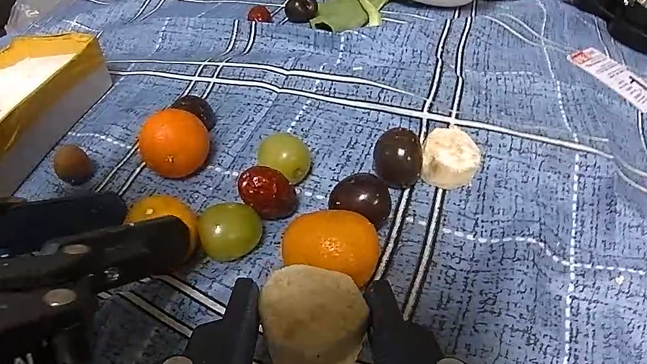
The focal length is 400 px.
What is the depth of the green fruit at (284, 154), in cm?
18.6
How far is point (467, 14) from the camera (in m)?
0.318
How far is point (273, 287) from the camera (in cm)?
11.7
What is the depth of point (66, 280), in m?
0.084
